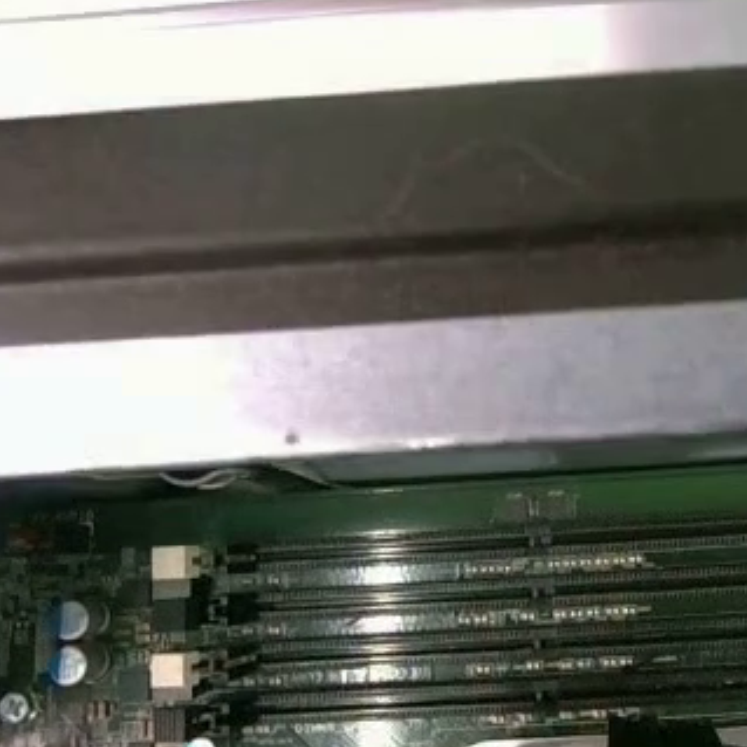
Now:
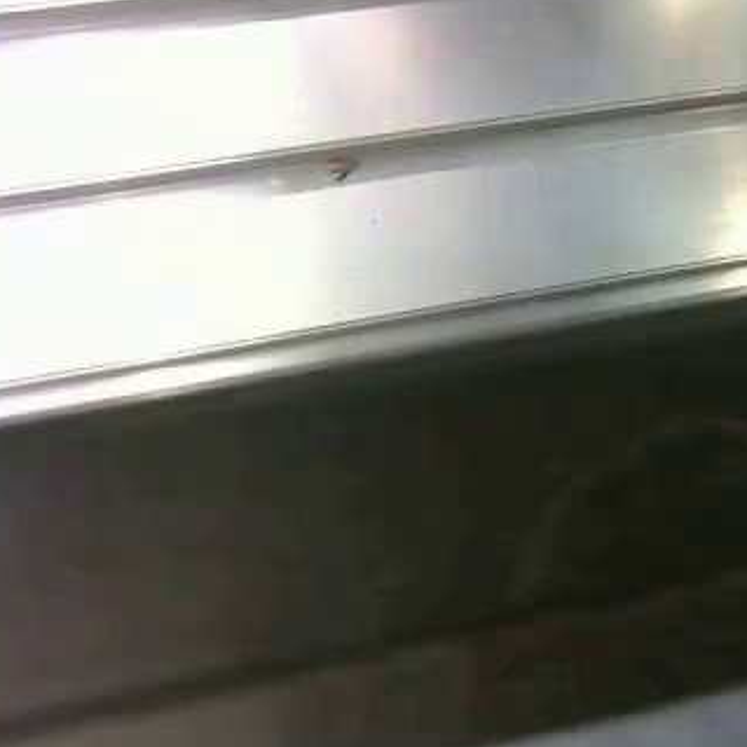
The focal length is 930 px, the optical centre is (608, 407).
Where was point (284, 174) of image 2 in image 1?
hidden
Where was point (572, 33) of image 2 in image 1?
[729, 37]
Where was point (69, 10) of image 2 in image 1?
out of view
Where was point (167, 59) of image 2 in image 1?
[377, 42]
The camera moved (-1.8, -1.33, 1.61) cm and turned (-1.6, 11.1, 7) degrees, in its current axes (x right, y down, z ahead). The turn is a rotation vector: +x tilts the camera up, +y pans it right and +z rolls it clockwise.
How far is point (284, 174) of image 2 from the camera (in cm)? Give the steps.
Match in image 1: hidden, so can't triangulate
Estimated depth ≈ 20.2 cm
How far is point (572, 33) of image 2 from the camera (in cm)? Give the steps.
Match in image 1: (729, 37)
Lens distortion: small
Without the rotation = (729, 37) rotated by (1.6, -11.1, -7) degrees = (501, 6)
Shift in x = 501 - 572 = -71 px
Pixels from centre = 501 - 608 = -107 px
Depth = (focal length · move right - pixels from centre · move ahead) / shift = (930 · (-1.8) - (-107) · 1.61) / (-71) = (-1674 - (-172.27)) / (-71) = -1501.73 / (-71) = 21.2 cm
